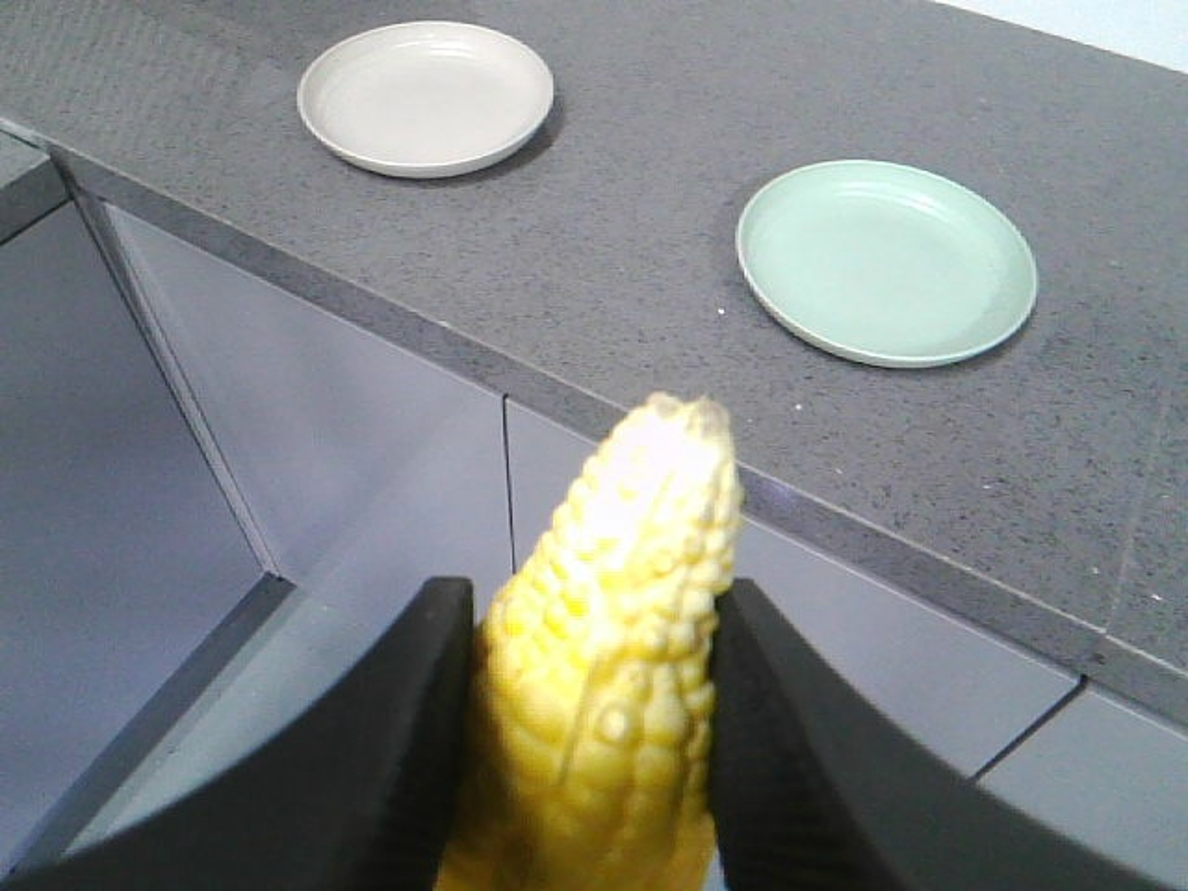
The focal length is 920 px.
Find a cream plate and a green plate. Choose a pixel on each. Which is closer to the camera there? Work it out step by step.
Cream plate: pixel (422, 101), depth ≈ 75.9 cm
Green plate: pixel (884, 264), depth ≈ 64.8 cm
Depths: 64.8 < 75.9
Answer: green plate
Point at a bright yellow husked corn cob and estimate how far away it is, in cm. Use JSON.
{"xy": [583, 793], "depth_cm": 10.0}
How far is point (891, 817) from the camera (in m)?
0.067
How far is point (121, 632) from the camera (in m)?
1.083
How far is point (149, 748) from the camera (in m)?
1.259
